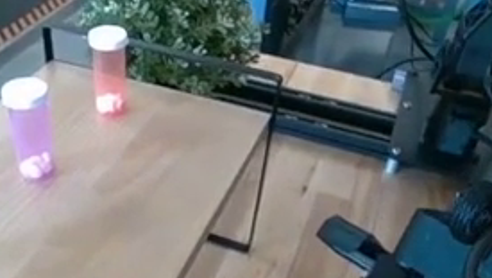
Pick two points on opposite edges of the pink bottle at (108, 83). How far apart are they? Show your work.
True size ≈ 6.6 cm
Endpoints: (108, 26), (108, 115)
Apparent size = 115 - 26 = 89 px
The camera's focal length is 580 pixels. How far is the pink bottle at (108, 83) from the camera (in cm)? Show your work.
Depth = focal length * true size / apparent size = 580 * 6.6 / 89 = 43.0 cm
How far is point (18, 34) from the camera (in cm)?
267.8
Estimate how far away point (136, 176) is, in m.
0.386
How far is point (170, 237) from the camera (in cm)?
34.5
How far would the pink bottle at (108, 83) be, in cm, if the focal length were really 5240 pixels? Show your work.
Depth = focal length * true size / apparent size = 5240 * 6.6 / 89 = 388.6 cm
